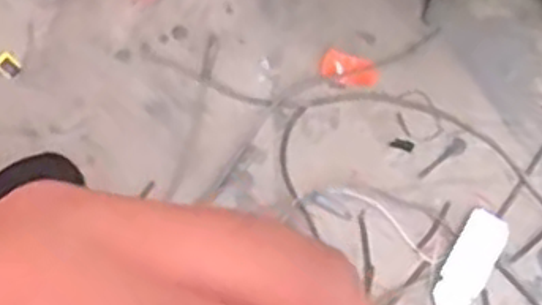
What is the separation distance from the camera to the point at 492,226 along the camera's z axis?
783 mm

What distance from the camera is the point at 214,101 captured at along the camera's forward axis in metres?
0.80

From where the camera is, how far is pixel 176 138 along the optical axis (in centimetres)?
79.1

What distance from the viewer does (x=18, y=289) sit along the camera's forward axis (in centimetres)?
12.5

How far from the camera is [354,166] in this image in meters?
0.79

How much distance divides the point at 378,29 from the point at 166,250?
2.293 feet

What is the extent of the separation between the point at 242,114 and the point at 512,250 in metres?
0.26

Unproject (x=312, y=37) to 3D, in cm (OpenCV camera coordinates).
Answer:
(3.6, -10.2, 81.8)

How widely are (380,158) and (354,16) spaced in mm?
128

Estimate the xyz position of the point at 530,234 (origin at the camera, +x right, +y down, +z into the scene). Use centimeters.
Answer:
(22.0, 7.0, 79.1)

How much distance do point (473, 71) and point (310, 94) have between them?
14.6 centimetres

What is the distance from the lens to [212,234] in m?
0.14

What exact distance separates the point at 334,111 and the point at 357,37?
0.07m

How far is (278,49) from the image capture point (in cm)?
82.2

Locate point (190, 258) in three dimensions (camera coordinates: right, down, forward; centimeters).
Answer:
(-1.2, 1.6, 14.1)

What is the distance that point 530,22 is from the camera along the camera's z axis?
2.753ft

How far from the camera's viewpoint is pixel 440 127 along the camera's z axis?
0.81 metres
